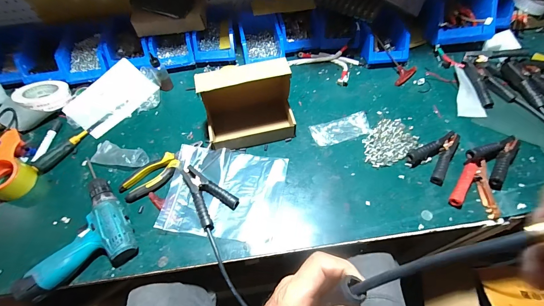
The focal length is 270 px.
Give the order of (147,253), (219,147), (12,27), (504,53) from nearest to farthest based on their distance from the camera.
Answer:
(147,253) → (219,147) → (504,53) → (12,27)

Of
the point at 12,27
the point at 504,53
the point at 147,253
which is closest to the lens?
the point at 147,253

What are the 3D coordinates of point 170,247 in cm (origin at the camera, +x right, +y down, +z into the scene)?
(-20.0, 18.6, 52.8)

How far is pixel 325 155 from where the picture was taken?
62.6cm

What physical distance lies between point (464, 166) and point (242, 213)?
48.8cm

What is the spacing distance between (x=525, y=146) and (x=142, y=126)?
0.924 m

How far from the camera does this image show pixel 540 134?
609 millimetres

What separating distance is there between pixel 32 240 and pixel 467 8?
1211mm

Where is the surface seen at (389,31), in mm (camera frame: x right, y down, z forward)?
(344, -357, 785)

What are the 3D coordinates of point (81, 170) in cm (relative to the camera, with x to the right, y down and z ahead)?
(-44.2, 4.0, 62.1)

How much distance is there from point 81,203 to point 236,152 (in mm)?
353

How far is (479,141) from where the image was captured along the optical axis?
62.2cm

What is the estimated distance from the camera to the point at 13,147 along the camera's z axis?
1.983ft

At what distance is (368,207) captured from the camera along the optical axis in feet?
1.822

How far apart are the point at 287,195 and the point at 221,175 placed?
0.516 feet

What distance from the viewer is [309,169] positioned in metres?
0.609

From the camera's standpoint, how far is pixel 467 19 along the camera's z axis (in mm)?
763

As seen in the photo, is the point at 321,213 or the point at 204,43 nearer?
the point at 321,213

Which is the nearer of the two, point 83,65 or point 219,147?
point 219,147

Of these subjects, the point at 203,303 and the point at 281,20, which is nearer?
the point at 203,303

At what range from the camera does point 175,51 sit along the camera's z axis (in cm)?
79.3

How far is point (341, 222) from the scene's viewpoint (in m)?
0.537

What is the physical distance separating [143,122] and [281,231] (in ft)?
1.524
